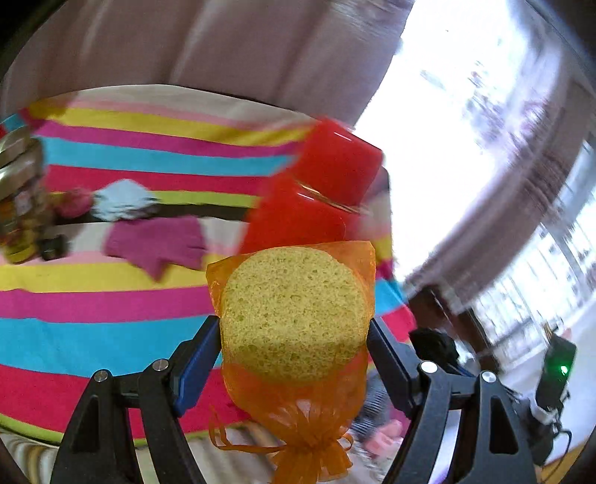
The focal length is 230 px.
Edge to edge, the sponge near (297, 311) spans 2.8 inches.
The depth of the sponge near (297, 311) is 4.0 inches.
